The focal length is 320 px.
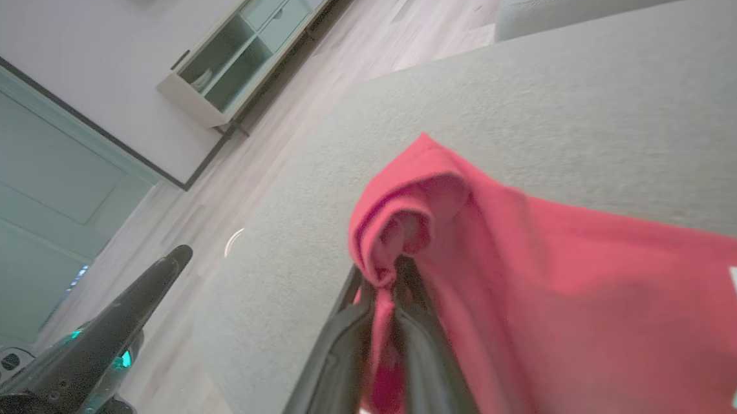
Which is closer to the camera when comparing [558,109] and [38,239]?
[558,109]

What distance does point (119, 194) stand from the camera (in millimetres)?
2891

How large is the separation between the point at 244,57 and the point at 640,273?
253.8cm

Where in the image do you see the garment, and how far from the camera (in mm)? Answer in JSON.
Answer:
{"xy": [580, 290], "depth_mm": 132}

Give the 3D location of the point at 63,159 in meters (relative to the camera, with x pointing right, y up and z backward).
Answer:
(-2.288, 0.361, -2.425)

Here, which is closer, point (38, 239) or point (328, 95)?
point (328, 95)

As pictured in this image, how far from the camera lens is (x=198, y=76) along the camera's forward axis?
2115 mm

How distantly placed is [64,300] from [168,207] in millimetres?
1496

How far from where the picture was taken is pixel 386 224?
84mm

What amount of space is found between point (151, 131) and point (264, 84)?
843 mm

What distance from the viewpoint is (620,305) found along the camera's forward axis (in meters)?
0.123

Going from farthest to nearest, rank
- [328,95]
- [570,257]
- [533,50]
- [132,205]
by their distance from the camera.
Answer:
[132,205]
[328,95]
[533,50]
[570,257]

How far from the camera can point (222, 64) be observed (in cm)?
217.6

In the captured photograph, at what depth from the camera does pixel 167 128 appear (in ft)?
7.188

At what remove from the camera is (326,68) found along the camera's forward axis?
1.960 m

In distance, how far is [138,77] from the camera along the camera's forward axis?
204.0 centimetres

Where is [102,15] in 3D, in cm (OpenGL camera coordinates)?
(-150.5, 108.3, -187.7)

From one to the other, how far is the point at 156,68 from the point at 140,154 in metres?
0.554
